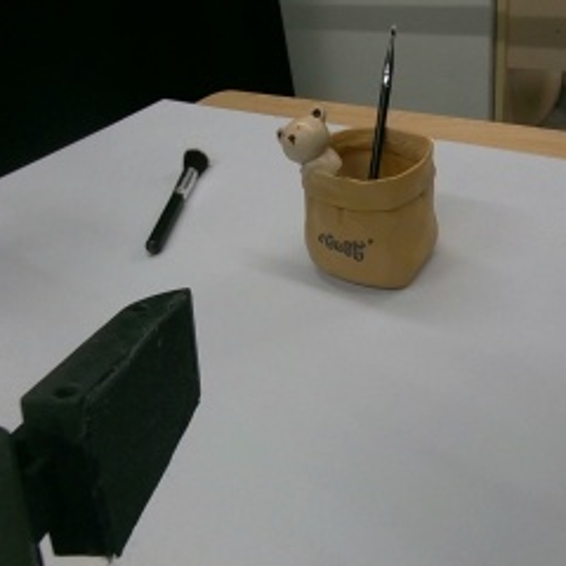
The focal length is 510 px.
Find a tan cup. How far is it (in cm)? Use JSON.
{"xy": [371, 232], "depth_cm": 28.8}
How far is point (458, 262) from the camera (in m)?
0.328
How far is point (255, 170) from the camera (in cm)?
47.4
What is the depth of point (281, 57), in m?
1.666
